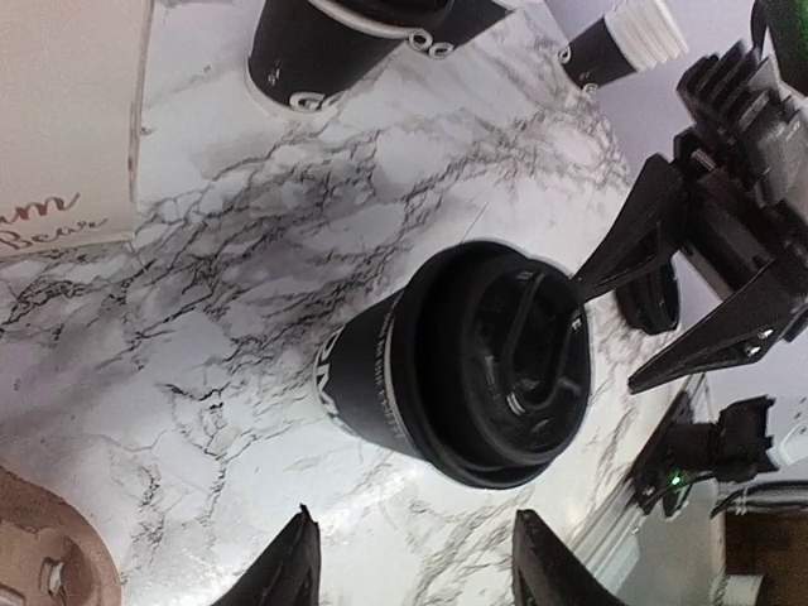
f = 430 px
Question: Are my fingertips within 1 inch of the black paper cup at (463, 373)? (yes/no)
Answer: no

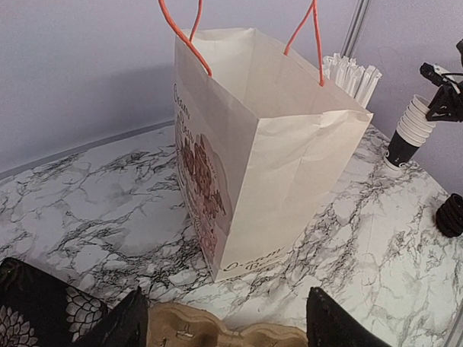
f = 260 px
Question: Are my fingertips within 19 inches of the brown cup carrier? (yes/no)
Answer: yes

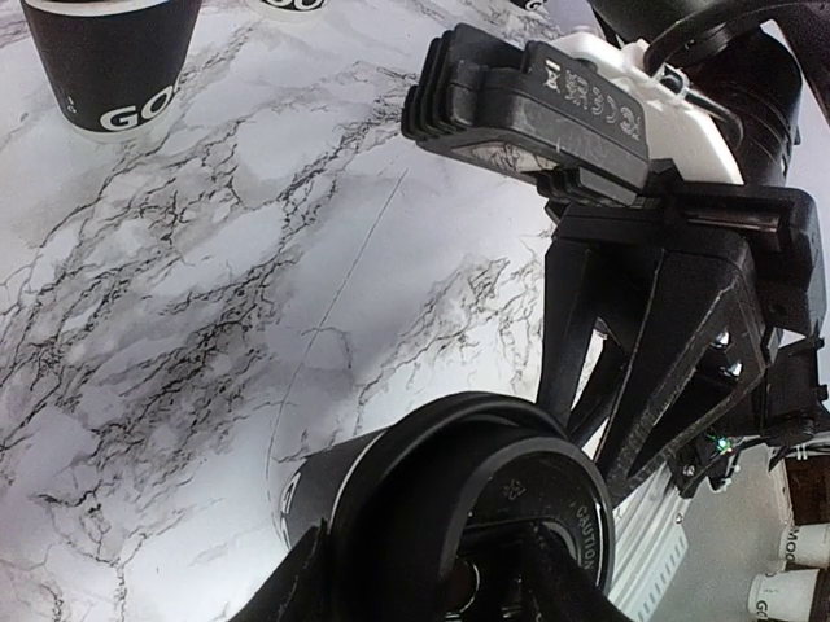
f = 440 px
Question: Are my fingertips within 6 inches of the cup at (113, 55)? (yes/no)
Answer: no

